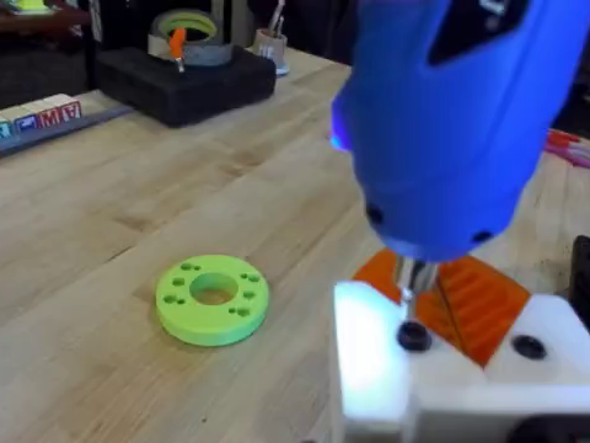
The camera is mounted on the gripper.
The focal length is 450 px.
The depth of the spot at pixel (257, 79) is 72.4 cm.
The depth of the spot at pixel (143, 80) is 61.9 cm.
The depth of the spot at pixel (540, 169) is 69.0 cm.
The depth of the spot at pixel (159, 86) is 60.6 cm.
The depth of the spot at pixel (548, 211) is 58.2 cm.
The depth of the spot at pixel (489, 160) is 7.8 cm.
